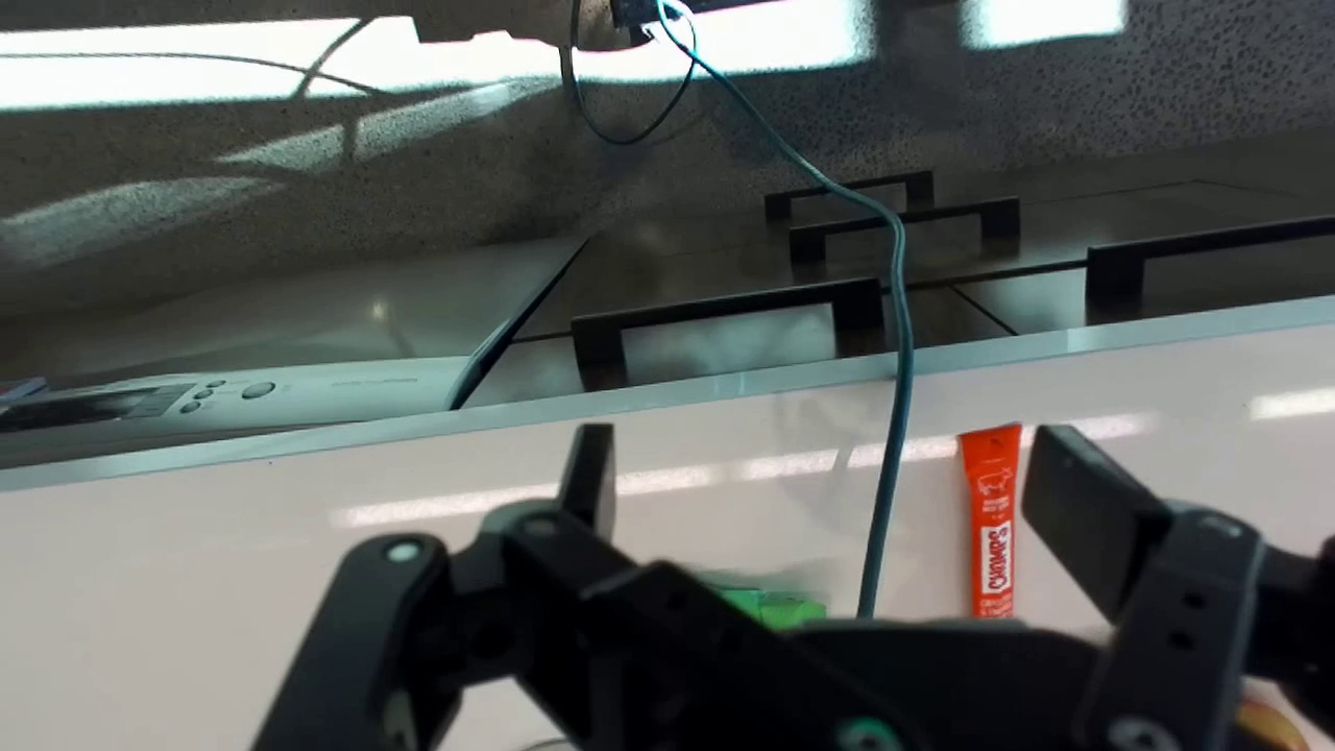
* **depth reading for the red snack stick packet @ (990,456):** 43.3 centimeters
